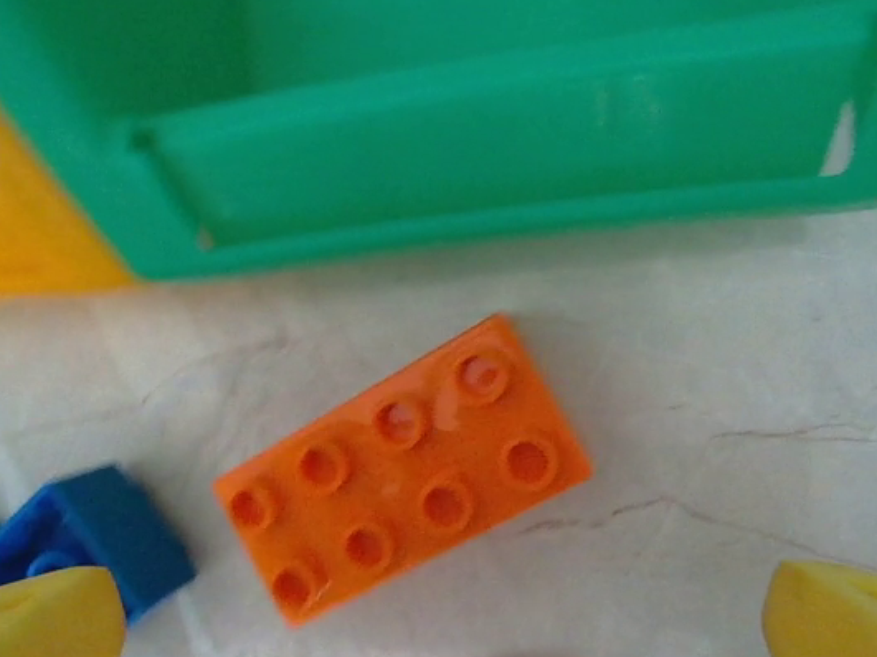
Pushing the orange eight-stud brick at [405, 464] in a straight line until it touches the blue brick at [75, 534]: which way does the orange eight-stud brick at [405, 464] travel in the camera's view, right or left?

left

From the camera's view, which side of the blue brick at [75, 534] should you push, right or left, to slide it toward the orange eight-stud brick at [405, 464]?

left

